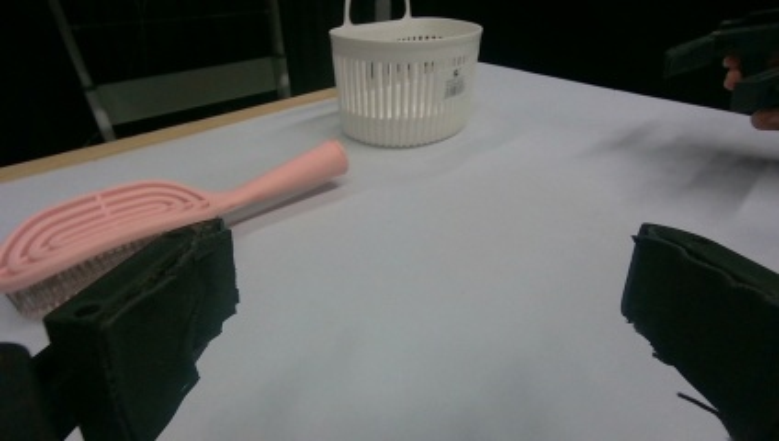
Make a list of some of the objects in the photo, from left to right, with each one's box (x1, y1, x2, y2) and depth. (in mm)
1. pink hair brush: [0, 140, 349, 318], 212 mm
2. white plastic basket: [331, 0, 481, 147], 360 mm

